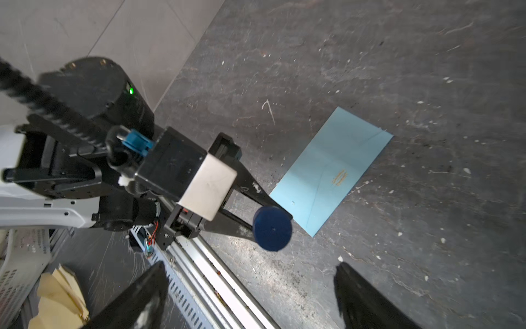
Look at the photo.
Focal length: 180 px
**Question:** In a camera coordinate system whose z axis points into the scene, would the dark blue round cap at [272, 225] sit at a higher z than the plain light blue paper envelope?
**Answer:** no

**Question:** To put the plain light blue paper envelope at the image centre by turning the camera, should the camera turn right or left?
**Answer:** right

